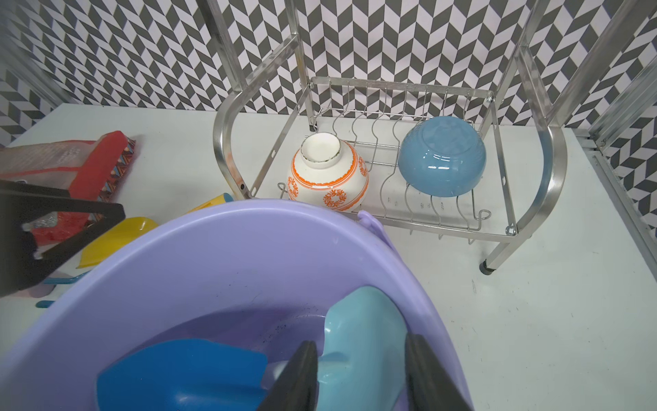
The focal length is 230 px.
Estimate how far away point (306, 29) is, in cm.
38.2
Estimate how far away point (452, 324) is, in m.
0.267
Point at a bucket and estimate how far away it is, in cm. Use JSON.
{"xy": [238, 276], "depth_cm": 17.1}
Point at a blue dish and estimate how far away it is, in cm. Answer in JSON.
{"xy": [443, 150], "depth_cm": 27.5}
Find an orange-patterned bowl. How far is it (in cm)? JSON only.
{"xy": [327, 176], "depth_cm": 26.2}
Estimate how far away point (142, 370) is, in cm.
13.4
